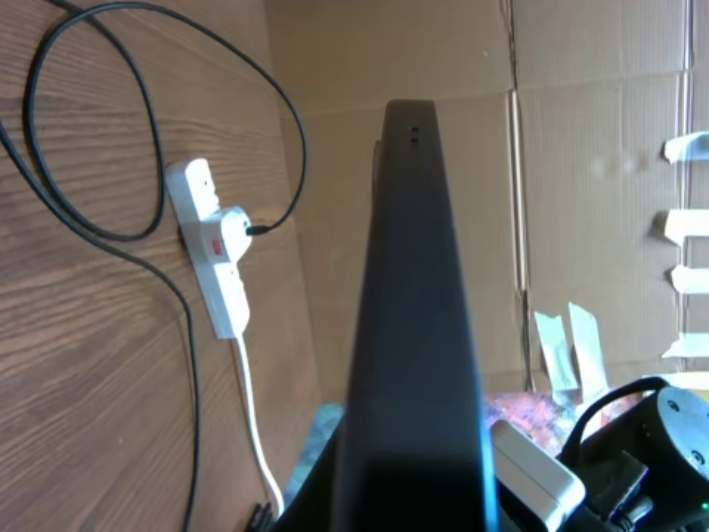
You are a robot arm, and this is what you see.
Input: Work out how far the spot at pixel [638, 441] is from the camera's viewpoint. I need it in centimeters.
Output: 22.7 centimeters
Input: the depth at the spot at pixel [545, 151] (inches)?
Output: 34.9 inches
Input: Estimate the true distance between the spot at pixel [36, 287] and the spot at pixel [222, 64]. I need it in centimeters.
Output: 45.4 centimeters
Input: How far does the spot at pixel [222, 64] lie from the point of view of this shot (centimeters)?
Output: 66.6 centimeters
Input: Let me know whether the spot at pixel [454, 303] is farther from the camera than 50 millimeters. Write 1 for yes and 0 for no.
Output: 1
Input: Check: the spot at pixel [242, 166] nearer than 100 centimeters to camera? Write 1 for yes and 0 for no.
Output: 1
